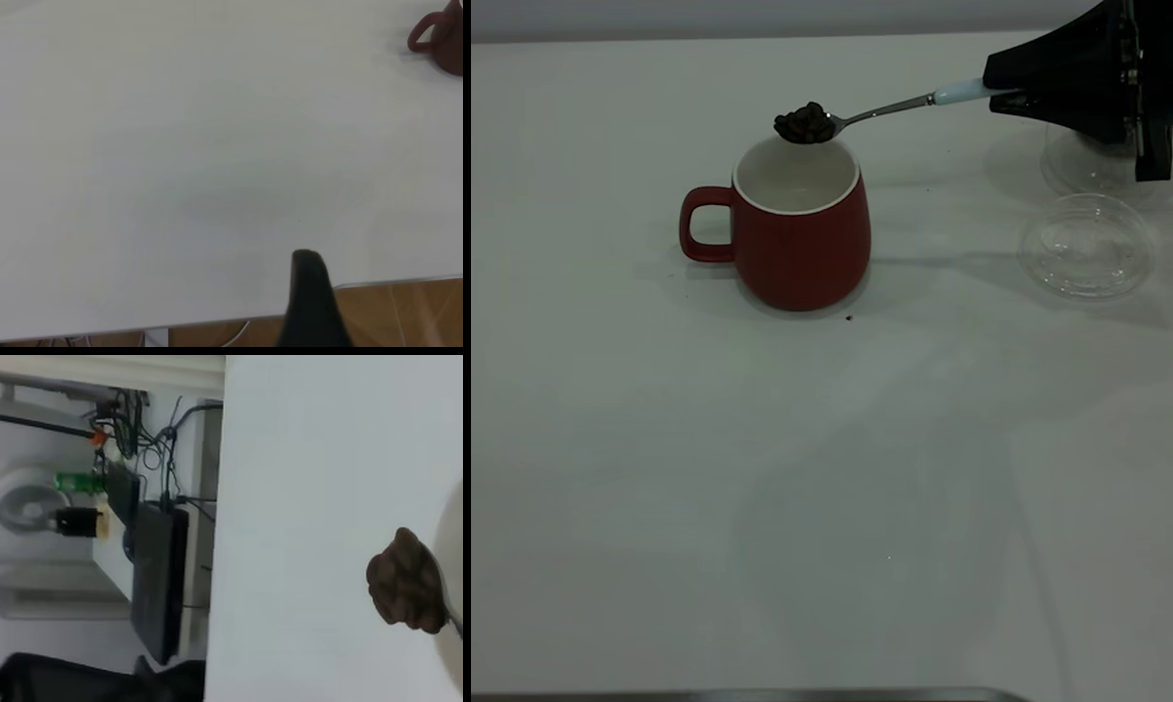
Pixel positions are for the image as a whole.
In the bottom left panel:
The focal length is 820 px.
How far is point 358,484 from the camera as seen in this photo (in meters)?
0.528

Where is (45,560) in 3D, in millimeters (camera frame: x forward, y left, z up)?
(2962, 668, -113)

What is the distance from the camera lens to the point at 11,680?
231.0 cm

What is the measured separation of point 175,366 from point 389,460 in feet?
1.375

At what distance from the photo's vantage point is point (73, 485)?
242.8cm

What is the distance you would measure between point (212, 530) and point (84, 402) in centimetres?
106.4

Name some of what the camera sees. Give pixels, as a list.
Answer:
- beans (408, 582)

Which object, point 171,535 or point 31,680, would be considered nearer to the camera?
point 171,535

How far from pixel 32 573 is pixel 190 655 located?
5.557 ft

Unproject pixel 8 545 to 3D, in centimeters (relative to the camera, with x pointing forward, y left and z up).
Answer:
(290.3, 78.0, -5.9)

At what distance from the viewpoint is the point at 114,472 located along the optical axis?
201.8 cm

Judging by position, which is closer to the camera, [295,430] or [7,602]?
[295,430]

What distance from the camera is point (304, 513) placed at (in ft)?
2.037

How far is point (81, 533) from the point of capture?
243.1 centimetres

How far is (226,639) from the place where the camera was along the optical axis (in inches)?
32.18

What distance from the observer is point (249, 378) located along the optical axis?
768mm

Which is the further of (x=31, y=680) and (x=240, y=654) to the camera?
(x=31, y=680)

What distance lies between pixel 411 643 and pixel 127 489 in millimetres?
1420
